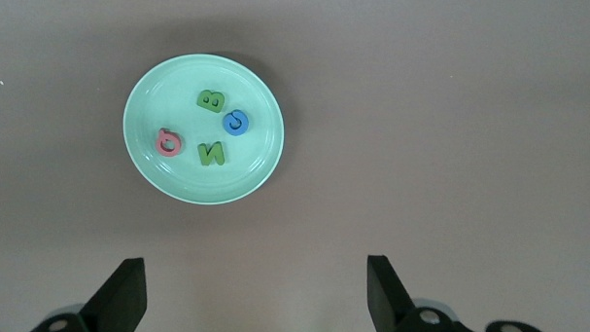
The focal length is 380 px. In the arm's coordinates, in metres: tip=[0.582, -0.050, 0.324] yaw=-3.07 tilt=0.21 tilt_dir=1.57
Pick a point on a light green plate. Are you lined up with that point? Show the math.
Light green plate: pixel (251, 169)
Spot straight below the gripper: (273, 95)
Offset right in the picture ~ -0.031 m
Offset up in the picture ~ -0.106 m
Picture right, in the arm's axes = (cos(yaw), sin(yaw)) = (cos(-3.07), sin(-3.07)) = (-0.997, -0.072)
Picture up, in the arm's axes = (-sin(yaw), cos(yaw)) = (0.072, -0.997)
Move = offset right * picture right + offset up * picture up = -0.031 * (-0.997, -0.072) + (-0.106) * (0.072, -0.997) = (0.023, 0.108) m
Goal = tip + move = (0.582, -0.050) + (0.023, 0.108) = (0.605, 0.058) m
Length of the move = sqrt(0.023**2 + 0.108**2) = 0.110 m
Lined up (within 0.02 m)? 0.110 >= 0.02, so no
